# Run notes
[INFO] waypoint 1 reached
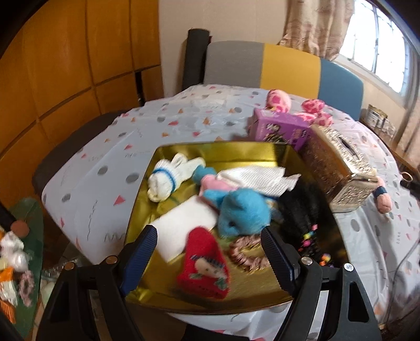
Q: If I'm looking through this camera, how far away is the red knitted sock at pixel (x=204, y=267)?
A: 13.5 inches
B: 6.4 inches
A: B
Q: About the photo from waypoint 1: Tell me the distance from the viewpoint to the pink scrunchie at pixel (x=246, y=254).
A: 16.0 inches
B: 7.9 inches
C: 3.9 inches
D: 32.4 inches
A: B
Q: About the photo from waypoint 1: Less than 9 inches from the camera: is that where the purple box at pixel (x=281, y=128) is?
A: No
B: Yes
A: A
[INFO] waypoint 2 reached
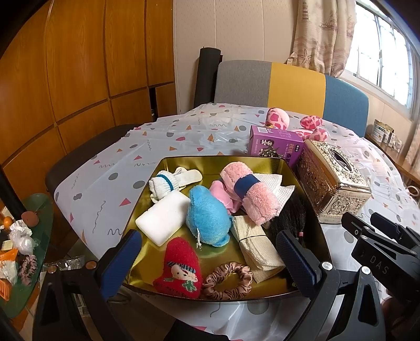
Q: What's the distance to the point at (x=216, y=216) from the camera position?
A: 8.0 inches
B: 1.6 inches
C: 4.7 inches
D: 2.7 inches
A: A
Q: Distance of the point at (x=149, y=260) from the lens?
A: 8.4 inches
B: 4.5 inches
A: A
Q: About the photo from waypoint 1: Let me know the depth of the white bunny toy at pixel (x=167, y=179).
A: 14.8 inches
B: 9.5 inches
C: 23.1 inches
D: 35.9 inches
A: B
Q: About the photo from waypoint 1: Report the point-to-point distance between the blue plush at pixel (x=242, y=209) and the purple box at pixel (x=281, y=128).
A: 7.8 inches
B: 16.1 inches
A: A
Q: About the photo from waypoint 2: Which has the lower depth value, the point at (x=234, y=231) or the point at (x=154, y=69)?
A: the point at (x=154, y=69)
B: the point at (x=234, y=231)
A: B
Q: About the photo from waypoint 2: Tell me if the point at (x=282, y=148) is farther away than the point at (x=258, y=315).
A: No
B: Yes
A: B
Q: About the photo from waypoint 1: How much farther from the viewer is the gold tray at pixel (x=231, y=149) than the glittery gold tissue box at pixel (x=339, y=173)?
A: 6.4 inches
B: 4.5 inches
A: B
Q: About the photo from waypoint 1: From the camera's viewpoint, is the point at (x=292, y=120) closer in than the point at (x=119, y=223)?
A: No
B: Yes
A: A
